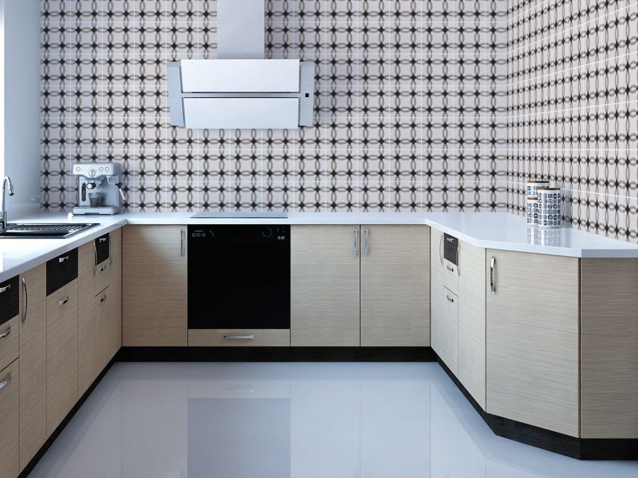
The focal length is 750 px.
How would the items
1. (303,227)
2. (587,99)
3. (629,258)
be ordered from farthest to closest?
(303,227) → (587,99) → (629,258)

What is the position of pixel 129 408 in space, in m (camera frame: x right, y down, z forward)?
(-0.90, 0.80, 3.52)

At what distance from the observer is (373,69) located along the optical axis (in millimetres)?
4766

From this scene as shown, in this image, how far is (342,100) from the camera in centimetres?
478

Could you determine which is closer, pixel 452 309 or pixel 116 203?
pixel 452 309

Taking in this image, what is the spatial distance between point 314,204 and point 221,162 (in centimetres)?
65

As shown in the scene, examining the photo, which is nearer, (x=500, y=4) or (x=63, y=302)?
(x=63, y=302)

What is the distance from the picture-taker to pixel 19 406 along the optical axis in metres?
2.52

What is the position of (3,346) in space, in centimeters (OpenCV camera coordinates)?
(-100, 34, 236)

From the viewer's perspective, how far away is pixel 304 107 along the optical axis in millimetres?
4499

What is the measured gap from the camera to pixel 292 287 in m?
4.37

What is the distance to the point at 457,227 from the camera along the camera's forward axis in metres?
3.78

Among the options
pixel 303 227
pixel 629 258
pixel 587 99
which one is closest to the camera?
pixel 629 258

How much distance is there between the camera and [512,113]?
15.3 feet

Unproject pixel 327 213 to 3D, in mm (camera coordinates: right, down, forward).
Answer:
(54, -166, 4795)

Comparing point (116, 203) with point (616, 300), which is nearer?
point (616, 300)

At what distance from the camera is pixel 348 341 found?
4.40 m

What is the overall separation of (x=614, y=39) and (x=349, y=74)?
1890mm

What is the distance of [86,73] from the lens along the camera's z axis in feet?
15.4

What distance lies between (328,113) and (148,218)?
132 centimetres

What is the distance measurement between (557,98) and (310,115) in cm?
145

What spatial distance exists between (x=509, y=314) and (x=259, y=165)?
2.16 meters

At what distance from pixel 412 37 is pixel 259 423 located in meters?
2.69
